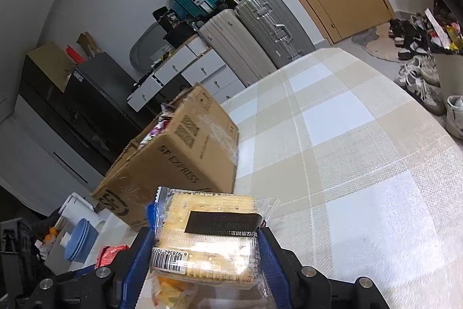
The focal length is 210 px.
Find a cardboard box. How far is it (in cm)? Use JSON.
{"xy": [196, 152], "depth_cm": 21.8}
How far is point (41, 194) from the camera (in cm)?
271.8
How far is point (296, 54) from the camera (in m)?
1.301
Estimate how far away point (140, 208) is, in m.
0.301
